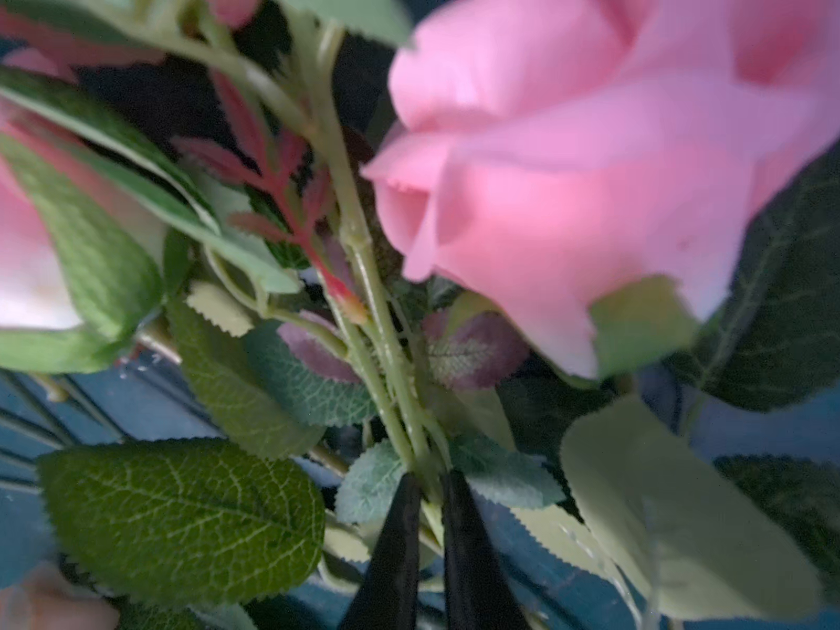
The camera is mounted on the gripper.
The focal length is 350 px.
Query: need to line up on the pink flower at (37, 605), how much each way
Result: 15.2 cm left, then 7.0 cm down
Query: How far would my fingertips travel in a straight line to get to the thin stem at (26, 425)?
Result: 14.9 cm
Query: Is it a move to the right to line the TCP up with the pink rose at (16, 265)? Yes or no?
Result: no
